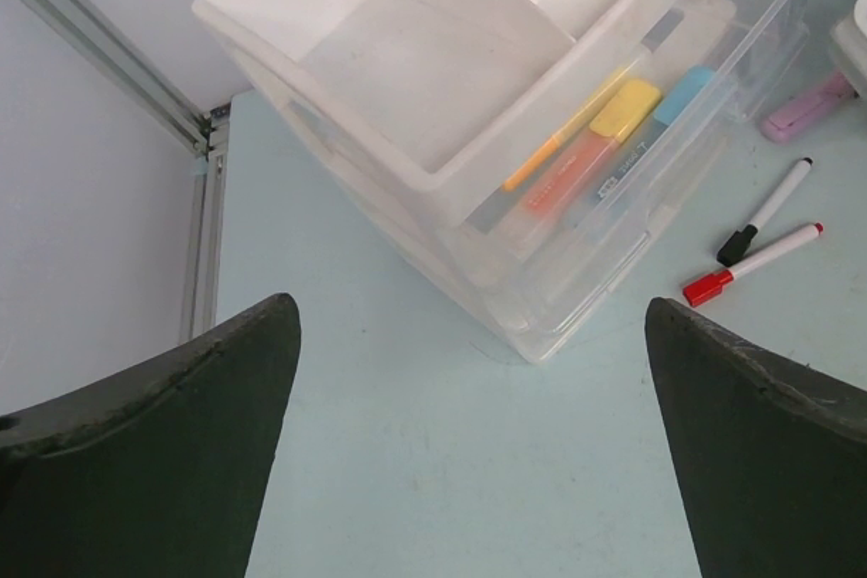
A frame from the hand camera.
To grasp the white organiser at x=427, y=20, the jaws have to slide left.
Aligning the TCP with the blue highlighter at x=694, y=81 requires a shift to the right.
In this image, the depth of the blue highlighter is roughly 33.3 centimeters.
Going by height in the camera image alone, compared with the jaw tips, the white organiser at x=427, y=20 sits higher.
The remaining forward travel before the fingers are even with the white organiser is 22.3 centimeters.
